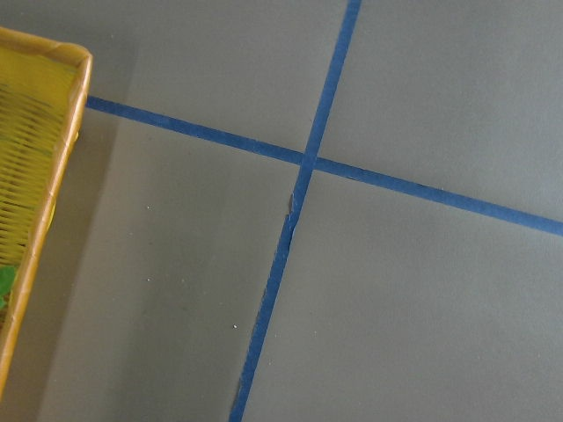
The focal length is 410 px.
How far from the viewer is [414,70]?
31.5 cm

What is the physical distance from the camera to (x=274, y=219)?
31.8 cm

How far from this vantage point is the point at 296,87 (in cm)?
31.9

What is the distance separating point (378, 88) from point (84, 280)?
277 millimetres

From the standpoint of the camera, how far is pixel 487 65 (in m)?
0.312

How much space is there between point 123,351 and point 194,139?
0.579ft

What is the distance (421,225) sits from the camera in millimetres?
313

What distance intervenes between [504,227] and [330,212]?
5.23 inches

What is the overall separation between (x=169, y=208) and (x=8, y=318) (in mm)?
128

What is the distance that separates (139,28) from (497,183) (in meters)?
0.306

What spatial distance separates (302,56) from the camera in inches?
12.57

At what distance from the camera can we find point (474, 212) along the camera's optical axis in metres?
0.311

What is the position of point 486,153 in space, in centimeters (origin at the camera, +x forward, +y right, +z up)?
(31.1, 15.6, 4.3)

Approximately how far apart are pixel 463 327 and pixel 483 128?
0.153 meters

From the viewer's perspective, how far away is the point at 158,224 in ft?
1.053

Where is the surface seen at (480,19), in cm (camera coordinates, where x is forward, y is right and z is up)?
(31.3, 15.3, 14.7)

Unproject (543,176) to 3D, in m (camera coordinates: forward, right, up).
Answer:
(0.309, 0.198, 0.025)

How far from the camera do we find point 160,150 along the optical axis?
32.2cm
